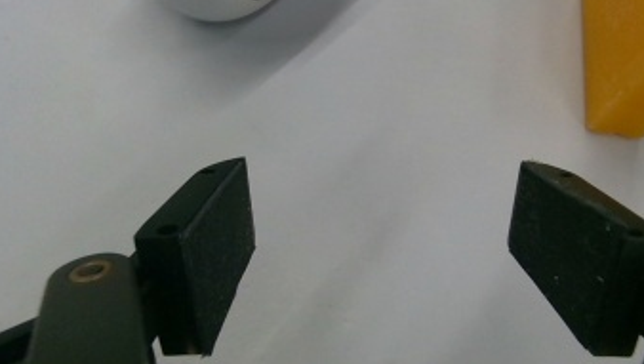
Estimate the camera's range to the point at (532,88). In m, please.
0.215
Is the point at (260,90) farther from the camera than the point at (208,260), or is it the other way around?
point at (260,90)
Estimate how far from the lens the point at (180,60) is. In m, please.
0.226
